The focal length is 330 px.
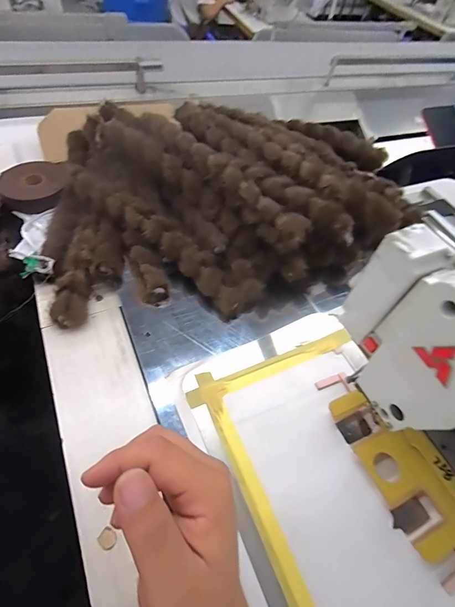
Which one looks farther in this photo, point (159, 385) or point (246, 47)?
point (246, 47)

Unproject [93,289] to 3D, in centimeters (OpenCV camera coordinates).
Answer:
(-22.0, -2.2, 54.0)

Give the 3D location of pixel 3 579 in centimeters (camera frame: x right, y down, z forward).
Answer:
(-25.6, 31.5, 37.5)

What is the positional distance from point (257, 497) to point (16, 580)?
295 mm

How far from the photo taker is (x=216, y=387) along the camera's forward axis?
44.2cm

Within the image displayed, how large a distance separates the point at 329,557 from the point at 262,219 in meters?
0.431

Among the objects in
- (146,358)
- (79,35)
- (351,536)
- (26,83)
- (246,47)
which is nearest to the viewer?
(351,536)

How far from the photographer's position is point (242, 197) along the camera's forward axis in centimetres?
52.5

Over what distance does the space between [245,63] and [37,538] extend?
5.948 feet

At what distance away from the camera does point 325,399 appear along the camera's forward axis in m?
0.450

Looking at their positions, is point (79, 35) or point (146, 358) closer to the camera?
point (146, 358)

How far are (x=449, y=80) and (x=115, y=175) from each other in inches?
64.69

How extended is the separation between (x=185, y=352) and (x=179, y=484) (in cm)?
28.7

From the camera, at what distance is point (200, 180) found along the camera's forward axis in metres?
0.557

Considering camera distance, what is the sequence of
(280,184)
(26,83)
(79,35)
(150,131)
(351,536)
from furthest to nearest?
1. (79,35)
2. (26,83)
3. (150,131)
4. (280,184)
5. (351,536)

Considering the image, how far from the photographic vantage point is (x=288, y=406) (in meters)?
0.441

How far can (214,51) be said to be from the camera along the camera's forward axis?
141.7cm

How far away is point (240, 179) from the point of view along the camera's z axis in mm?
532

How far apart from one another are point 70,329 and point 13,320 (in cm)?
15.2

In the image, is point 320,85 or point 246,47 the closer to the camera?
point 320,85

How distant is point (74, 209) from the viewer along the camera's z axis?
0.592 meters

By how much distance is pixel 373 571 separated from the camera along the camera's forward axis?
34.7 centimetres

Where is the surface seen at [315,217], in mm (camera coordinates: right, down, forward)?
(137, -135, 514)
